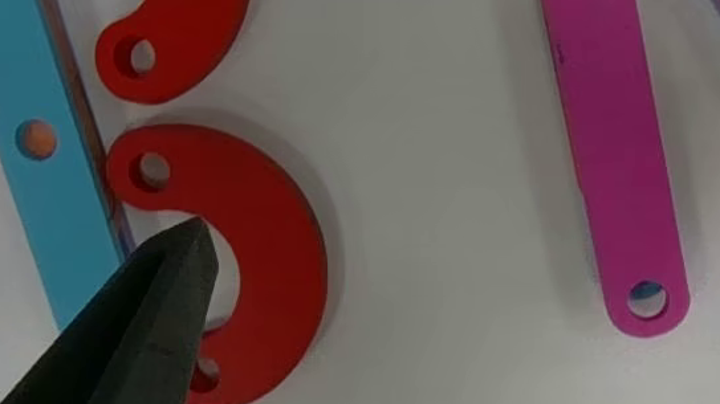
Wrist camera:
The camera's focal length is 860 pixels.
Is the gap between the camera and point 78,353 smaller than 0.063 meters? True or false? false
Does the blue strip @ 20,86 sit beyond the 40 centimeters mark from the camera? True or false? false
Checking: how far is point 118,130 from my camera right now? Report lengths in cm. The camera is 21.9 centimeters from point 118,130.
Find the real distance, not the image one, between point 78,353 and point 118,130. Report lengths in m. 0.129 meters or so.
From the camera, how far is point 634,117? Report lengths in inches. Estimated at 7.4 inches.
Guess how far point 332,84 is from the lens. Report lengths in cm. Approximately 20.9 centimeters.
